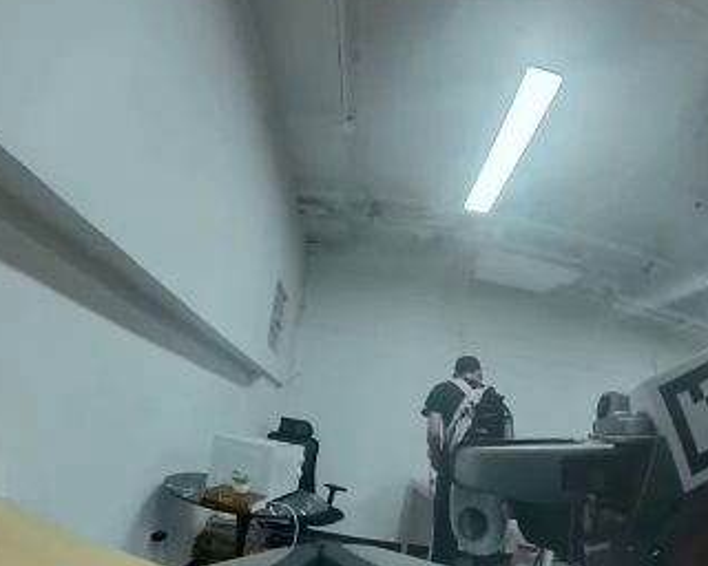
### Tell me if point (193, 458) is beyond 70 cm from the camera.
yes

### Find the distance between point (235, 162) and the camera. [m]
roughly 1.716 m

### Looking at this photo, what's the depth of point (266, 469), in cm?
roughly 114.1 cm

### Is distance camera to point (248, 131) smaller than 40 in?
no

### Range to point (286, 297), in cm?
roughly 298.1 cm

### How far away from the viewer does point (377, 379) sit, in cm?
roughly 330.7 cm

